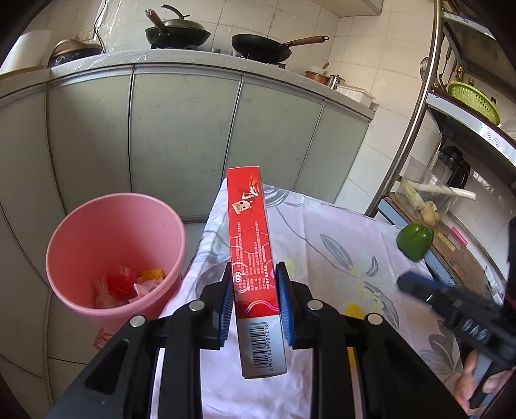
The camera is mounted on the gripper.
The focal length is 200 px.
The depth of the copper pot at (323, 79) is 101.4 cm.
